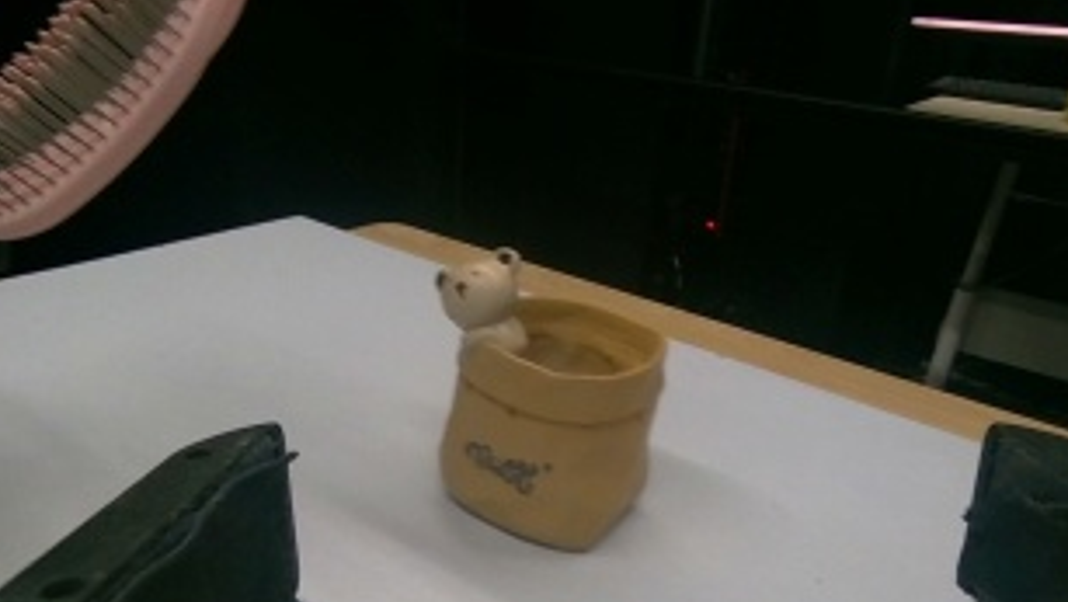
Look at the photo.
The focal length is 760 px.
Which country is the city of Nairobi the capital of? Nairobi is the capital of Kenya.
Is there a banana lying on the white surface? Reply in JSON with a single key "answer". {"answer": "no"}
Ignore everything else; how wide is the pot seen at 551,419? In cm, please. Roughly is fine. Roughly 8 cm.
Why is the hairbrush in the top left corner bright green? The brush in the top left corner is actually pink, not green.
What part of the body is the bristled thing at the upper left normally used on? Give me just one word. Hair
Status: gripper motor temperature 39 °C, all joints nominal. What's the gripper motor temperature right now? The gripper motor temperature is 39 °C.
